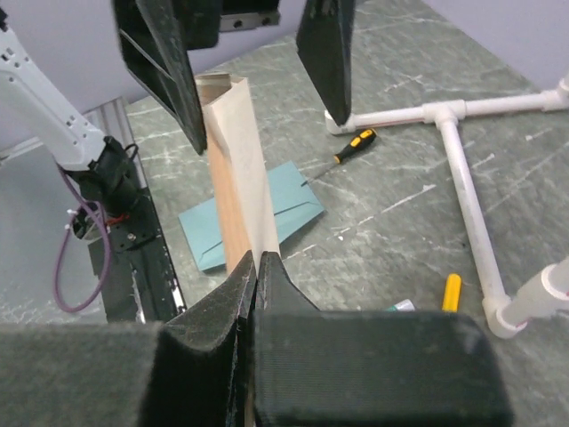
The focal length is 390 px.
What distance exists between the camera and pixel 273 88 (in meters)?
0.794

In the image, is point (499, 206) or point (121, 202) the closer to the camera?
point (499, 206)

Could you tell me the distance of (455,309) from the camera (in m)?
0.502

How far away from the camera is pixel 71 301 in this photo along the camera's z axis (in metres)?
0.609

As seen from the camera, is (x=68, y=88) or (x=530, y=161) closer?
(x=530, y=161)

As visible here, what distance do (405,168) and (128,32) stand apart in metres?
0.523

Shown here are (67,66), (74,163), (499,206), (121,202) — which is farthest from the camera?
(67,66)

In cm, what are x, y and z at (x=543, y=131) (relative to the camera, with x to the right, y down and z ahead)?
(42.8, -13.6, 63.9)

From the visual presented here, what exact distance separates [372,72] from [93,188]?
0.561m

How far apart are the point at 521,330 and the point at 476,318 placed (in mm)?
53

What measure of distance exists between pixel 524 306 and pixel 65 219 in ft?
2.358

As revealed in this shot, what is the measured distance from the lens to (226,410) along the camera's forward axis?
0.062 meters

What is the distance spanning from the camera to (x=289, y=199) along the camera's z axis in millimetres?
644

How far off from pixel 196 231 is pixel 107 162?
0.174 metres

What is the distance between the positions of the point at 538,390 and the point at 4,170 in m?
0.996

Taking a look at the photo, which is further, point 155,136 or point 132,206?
point 155,136

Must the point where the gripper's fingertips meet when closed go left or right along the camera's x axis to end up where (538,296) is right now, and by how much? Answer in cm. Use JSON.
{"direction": "right", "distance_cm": 24.5}

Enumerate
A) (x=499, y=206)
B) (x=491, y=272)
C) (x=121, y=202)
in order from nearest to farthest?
(x=491, y=272)
(x=499, y=206)
(x=121, y=202)

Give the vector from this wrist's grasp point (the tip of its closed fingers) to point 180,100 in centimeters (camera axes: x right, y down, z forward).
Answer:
(-4.6, -7.7, 5.1)

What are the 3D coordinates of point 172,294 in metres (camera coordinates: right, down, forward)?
(-0.172, 0.125, 0.590)

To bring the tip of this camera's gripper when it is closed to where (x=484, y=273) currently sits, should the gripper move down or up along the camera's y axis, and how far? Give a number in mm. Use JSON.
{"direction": "down", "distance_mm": 61}

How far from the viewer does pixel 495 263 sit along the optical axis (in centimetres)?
51.8

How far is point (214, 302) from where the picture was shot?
9.2 cm

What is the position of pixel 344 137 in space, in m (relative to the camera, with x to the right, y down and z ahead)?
(0.108, -0.137, 0.697)

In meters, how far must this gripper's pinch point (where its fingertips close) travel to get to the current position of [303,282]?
0.427

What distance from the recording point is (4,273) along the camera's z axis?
65.5 centimetres

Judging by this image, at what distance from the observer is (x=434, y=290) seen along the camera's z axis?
1.748ft
